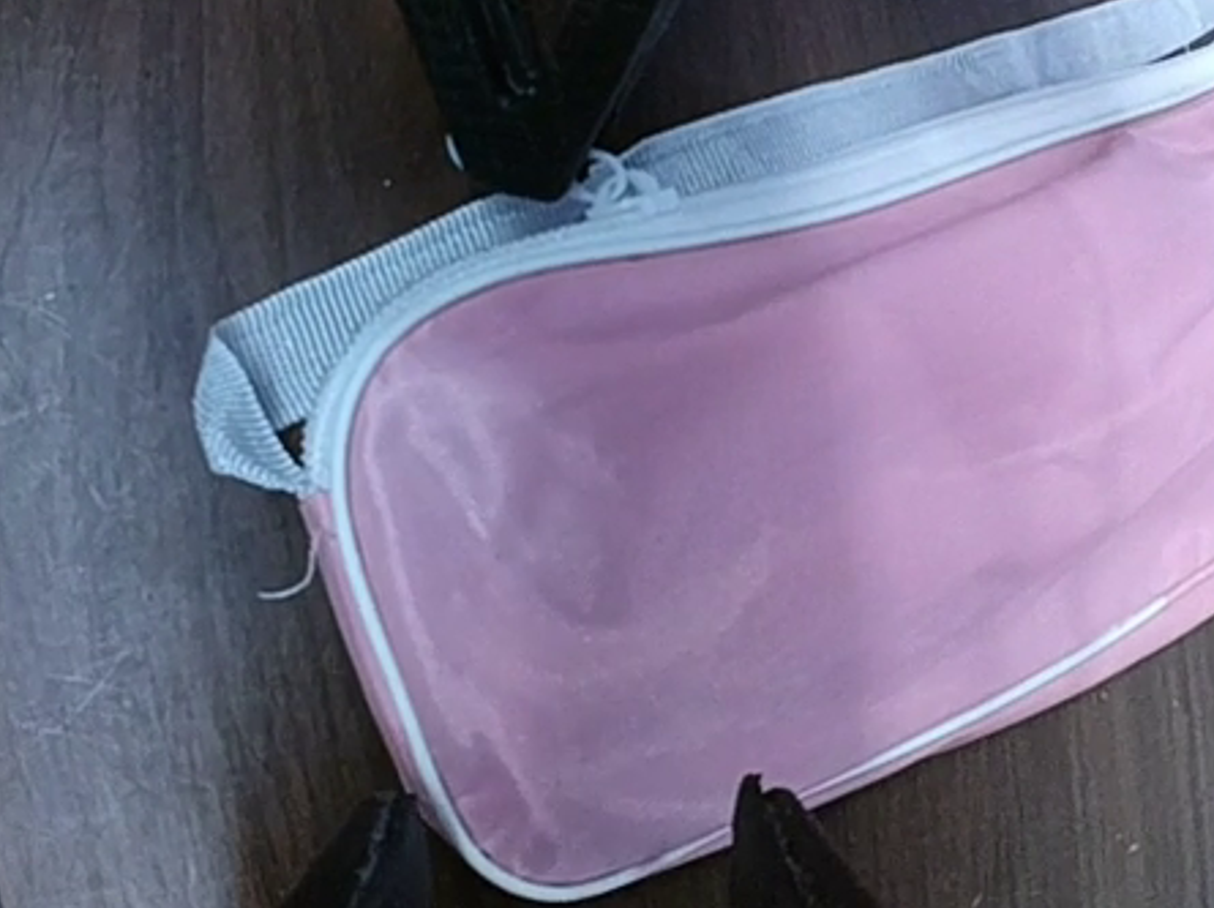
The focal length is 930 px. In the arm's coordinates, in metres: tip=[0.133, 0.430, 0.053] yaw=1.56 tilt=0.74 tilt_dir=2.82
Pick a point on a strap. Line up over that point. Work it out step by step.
Strap: at (274, 353)
Going straight down, the gripper lands at: (508, 777)
Offset right in the image ≈ -0.037 m
Offset up in the image ≈ 0.065 m
Image right, in the arm's axes = (cos(yaw), sin(yaw)) = (cos(1.56), sin(1.56)) = (0.011, 1.000)
Image up, in the arm's axes = (-sin(yaw), cos(yaw)) = (-1.000, 0.011)
Move = offset right · image right + offset up · image up = -0.037 · (0.011, 1.000) + 0.065 · (-1.000, 0.011) = (-0.065, -0.036) m
Goal = tip + move = (0.133, 0.430) + (-0.065, -0.036) = (0.068, 0.394) m
Length of the move = √((-0.065)² + (-0.036)²) = 0.074 m
Lined up already (within 0.02 m)? 0.074 ≥ 0.02, so no
